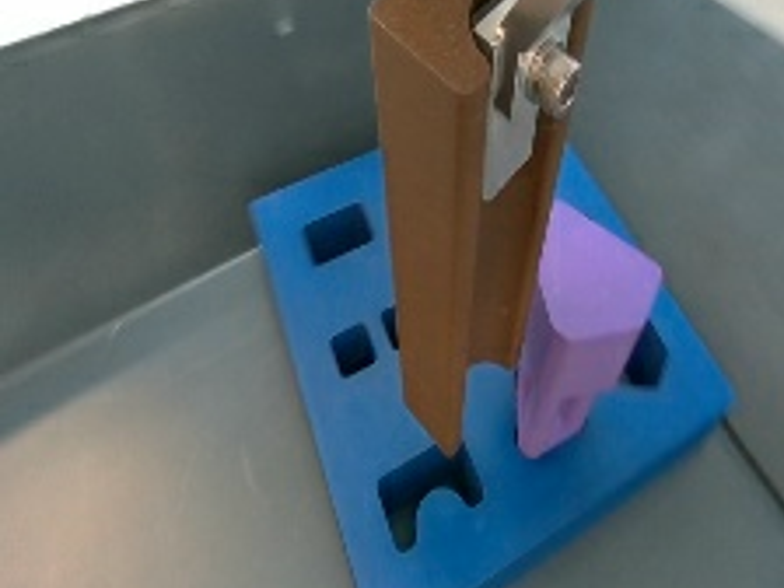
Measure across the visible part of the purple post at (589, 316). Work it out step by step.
True size: about 10.0 cm
Edges: (562, 442), (608, 234)
Size in the image = sqrt((608 - 562)^2 + (442 - 234)^2) = 213 px
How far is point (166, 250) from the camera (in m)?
0.384
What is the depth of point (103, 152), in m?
0.337
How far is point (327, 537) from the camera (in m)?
0.321
